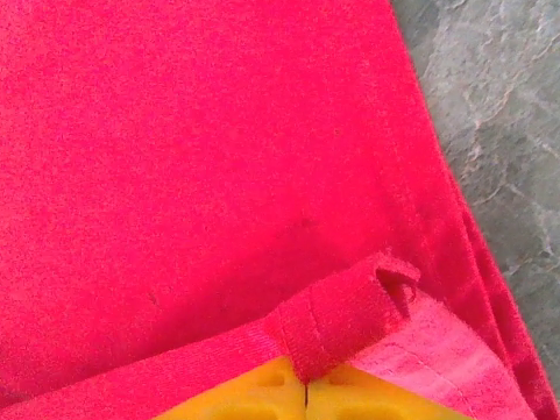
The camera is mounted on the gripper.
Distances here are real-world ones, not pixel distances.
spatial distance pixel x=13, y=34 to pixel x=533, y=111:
20.4 cm
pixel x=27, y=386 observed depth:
21.0 cm
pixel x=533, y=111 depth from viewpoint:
12.8 cm
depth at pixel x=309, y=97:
15.4 cm
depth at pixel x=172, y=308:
18.0 cm
